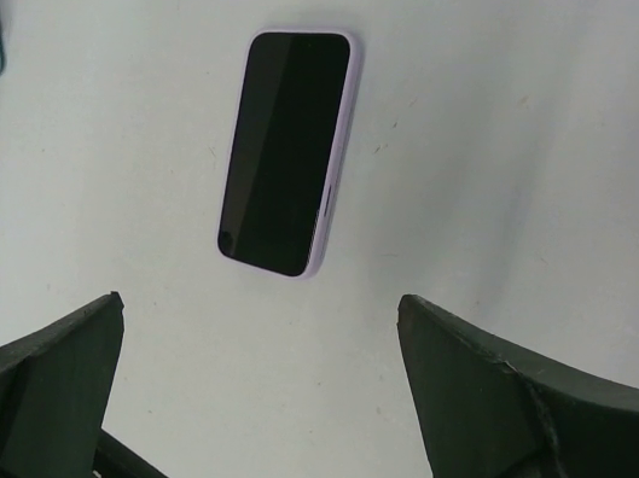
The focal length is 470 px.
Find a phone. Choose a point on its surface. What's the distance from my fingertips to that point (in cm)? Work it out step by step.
Where the fingertips would meet: at (259, 303), depth ≈ 14.9 cm
Phone: at (297, 97), depth ≈ 28.4 cm
Forward = object depth − fingertip depth = 28.4 − 14.9 = 13.5 cm
Right of the fingertips ≈ 2.2 cm
Down from the fingertips ≈ -10.9 cm
Total distance = √(forward² + right² + down²) = √(13.5² + 2.2² + (-10.9)²) = 17.5 cm
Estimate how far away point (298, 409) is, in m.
0.308
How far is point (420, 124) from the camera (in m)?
0.258
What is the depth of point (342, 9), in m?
0.277
